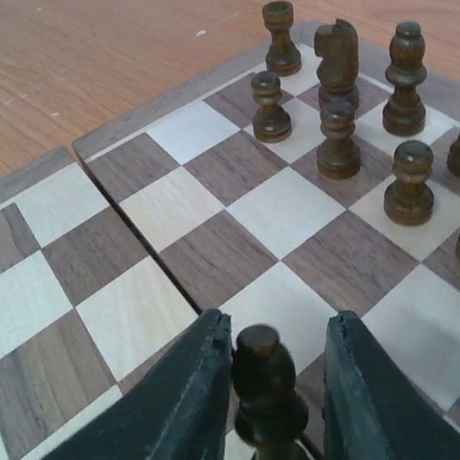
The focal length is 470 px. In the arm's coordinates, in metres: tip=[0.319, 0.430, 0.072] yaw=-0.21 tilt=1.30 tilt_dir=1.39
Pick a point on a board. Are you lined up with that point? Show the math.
Board: at (272, 243)
Where the gripper would land, going straight down: (299, 392)
Offset right in the picture ≈ -0.007 m
Offset up in the picture ≈ 0.047 m
Picture right, in the arm's axes = (cos(yaw), sin(yaw)) = (cos(-0.21), sin(-0.21)) = (0.978, -0.208)
Picture up, in the arm's axes = (-sin(yaw), cos(yaw)) = (0.208, 0.978)
Move = offset right × picture right + offset up × picture up = -0.007 × (0.978, -0.208) + 0.047 × (0.208, 0.978) = (0.003, 0.047) m
Target = tip + move = (0.319, 0.430) + (0.003, 0.047) = (0.322, 0.477) m
Distance to move = √(0.003² + 0.047²) = 0.047 m
Lined up (within 0.02 m)? 0.047 ≥ 0.02, so no
